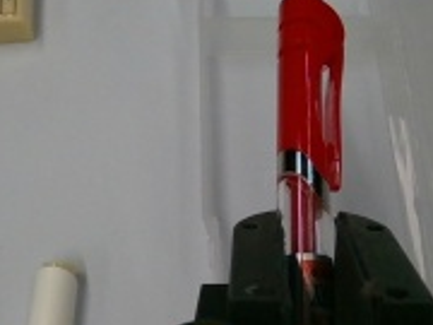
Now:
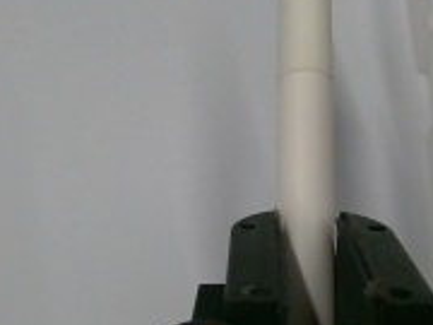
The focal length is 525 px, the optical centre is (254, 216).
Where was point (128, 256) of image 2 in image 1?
out of view
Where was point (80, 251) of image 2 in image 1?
out of view
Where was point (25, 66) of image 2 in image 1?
out of view
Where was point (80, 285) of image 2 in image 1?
out of view
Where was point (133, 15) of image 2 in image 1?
out of view
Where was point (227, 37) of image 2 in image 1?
[36, 201]
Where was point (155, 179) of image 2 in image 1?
out of view
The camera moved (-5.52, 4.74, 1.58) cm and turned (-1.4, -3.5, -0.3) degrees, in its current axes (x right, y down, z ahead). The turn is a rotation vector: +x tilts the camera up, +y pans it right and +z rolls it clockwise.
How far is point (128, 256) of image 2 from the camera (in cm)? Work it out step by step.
Match in image 1: out of view, so can't triangulate
Depth by eye ≈ 14.7 cm
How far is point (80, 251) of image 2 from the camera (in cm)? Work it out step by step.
Match in image 1: out of view, so can't triangulate
Depth by eye ≈ 14.8 cm
